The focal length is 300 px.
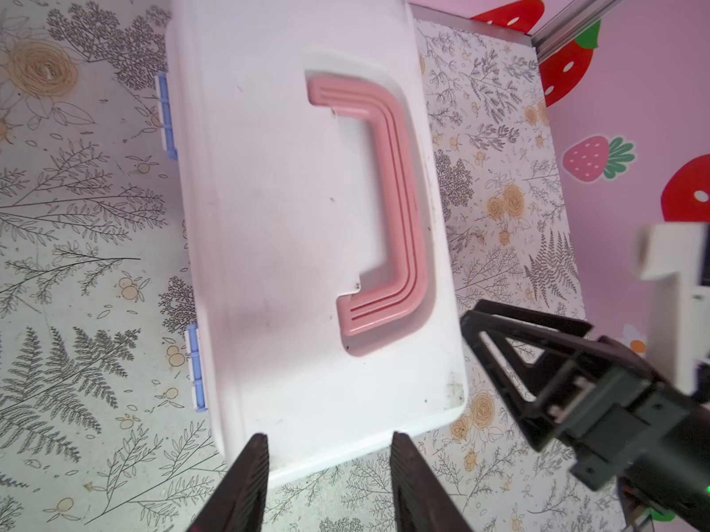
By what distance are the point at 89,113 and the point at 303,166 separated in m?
0.20

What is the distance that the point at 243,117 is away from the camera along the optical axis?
13.3 centimetres

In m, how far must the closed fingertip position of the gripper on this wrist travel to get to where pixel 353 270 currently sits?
0.08

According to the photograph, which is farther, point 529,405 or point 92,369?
point 92,369

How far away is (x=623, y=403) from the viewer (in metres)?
0.16

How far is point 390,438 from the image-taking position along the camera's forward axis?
150mm

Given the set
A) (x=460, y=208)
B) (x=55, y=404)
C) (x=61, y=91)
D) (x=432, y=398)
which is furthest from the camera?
(x=460, y=208)

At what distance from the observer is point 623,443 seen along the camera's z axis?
157 mm

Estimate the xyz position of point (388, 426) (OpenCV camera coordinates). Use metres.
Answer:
(0.016, 0.076, 0.150)

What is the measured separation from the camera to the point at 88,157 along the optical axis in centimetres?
21.4

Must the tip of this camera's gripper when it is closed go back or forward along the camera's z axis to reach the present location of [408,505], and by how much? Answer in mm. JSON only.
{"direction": "back", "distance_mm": 18}

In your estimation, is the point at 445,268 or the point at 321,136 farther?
the point at 445,268

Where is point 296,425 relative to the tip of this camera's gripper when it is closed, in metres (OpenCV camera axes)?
(-0.018, 0.012, 0.036)

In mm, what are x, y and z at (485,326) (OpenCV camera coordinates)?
(93, 41, 222)

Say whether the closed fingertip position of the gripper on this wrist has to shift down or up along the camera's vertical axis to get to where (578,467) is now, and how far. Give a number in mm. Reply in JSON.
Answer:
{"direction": "down", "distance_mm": 45}

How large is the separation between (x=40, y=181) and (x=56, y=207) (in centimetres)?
1.9

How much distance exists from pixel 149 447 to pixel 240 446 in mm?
153

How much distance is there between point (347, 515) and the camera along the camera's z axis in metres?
0.27

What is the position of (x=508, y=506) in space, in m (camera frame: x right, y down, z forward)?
(0.186, 0.274, 0.368)

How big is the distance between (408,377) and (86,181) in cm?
26.4

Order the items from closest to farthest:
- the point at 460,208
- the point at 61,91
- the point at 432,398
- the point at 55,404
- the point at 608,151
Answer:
the point at 432,398 < the point at 55,404 < the point at 61,91 < the point at 460,208 < the point at 608,151

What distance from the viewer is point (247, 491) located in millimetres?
68

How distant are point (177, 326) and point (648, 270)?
0.980 ft

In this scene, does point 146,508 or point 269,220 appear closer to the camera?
point 269,220

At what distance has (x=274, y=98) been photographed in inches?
5.57

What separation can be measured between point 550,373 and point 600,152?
18.05 inches

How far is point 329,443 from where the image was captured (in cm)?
13.4
